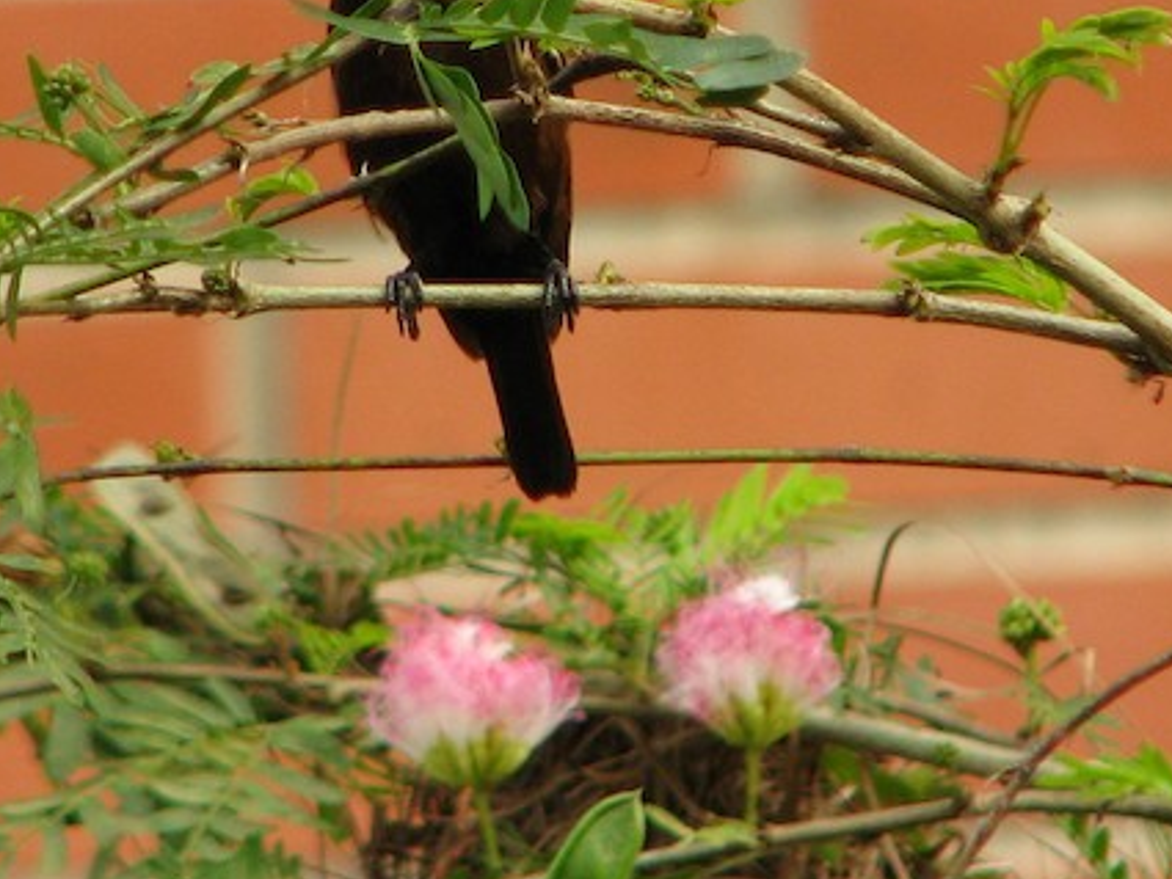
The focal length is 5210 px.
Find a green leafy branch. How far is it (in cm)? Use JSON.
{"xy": [1060, 64], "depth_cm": 81.9}
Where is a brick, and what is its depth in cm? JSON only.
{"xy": [751, 389], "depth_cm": 141.3}
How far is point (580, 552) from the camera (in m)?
0.902
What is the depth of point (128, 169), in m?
0.780
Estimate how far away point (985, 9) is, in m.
1.418
